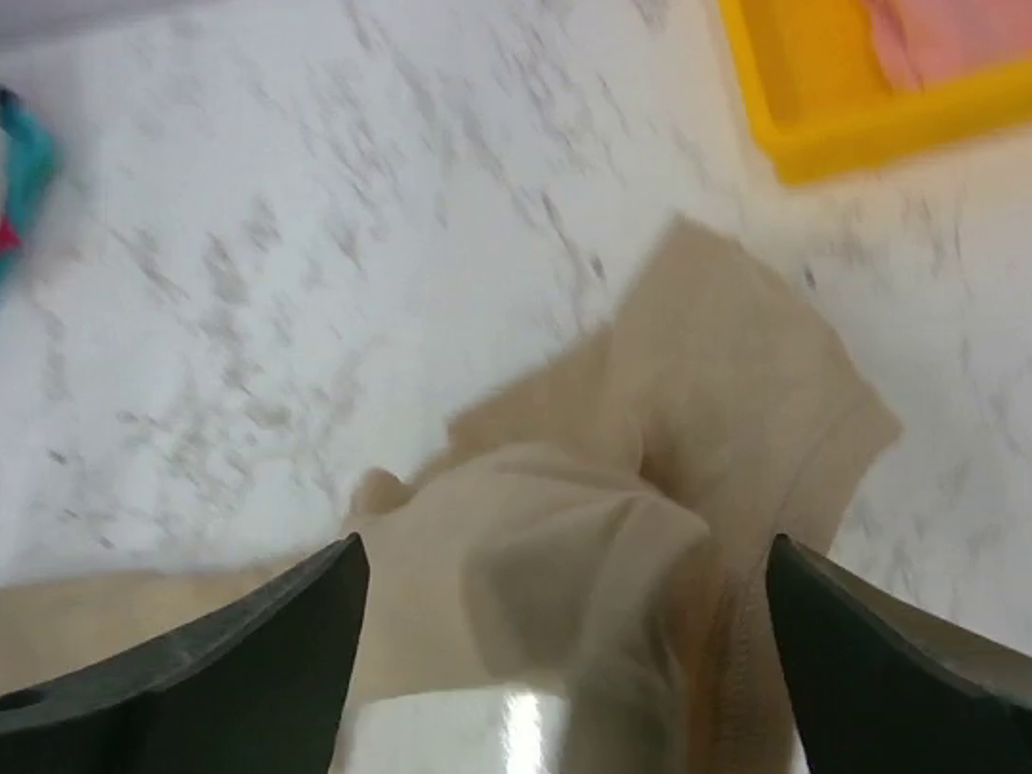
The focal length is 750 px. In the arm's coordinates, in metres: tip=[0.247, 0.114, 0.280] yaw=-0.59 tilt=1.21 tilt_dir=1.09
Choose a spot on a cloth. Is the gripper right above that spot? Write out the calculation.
Cloth: at (931, 37)
Going straight down, the gripper lands at: (708, 649)
Gap right in the image ≈ 0.148 m
Gap up in the image ≈ 0.312 m
Image right, in the arm's axes = (cos(yaw), sin(yaw)) = (cos(-0.59), sin(-0.59)) = (0.831, -0.556)
Image up, in the arm's axes = (-sin(yaw), cos(yaw)) = (0.556, 0.831)
Move = gap right × image right + gap up × image up = 0.148 × (0.831, -0.556) + 0.312 × (0.556, 0.831) = (0.296, 0.177) m
Target = tip + move = (0.247, 0.114) + (0.296, 0.177) = (0.543, 0.291) m
Distance to move = √(0.296² + 0.177²) = 0.345 m
Lined up (within 0.02 m)? 0.345 ≥ 0.02, so no
